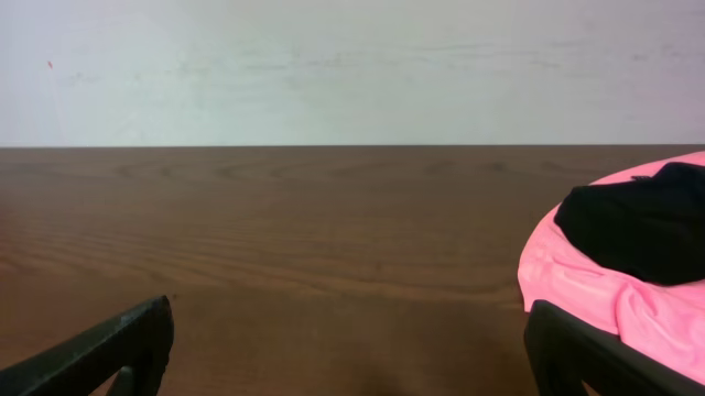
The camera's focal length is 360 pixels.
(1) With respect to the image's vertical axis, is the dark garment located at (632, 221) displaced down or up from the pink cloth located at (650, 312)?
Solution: Up.
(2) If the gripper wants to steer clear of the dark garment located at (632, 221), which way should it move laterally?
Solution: Left.
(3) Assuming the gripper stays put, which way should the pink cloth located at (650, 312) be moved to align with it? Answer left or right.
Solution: Left.
